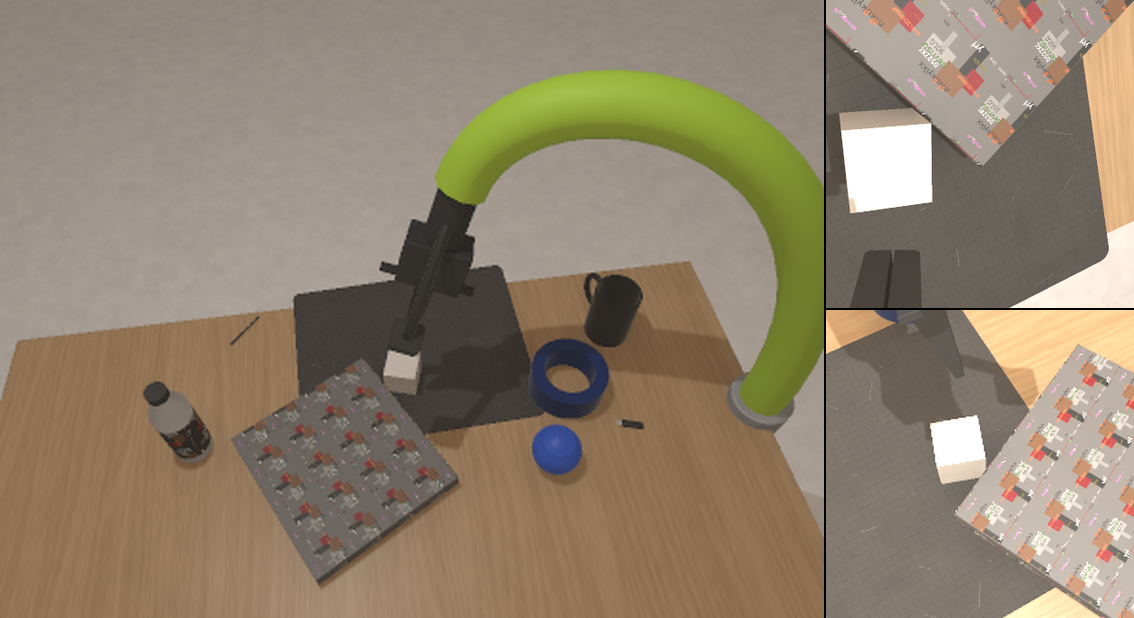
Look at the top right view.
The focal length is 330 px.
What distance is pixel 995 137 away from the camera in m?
0.234

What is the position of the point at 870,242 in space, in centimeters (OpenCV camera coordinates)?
(-8.4, 6.9, 24.7)

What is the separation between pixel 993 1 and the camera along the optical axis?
204 mm

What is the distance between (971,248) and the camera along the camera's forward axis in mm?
287

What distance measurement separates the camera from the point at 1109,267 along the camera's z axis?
1469 mm

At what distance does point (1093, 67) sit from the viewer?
28.2cm

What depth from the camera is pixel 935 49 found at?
0.651 feet

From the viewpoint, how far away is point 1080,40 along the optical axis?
0.237m

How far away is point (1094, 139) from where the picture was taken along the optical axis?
305 mm

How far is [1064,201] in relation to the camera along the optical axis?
311 mm

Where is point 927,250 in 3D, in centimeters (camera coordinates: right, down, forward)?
(-4.3, 8.0, 27.0)
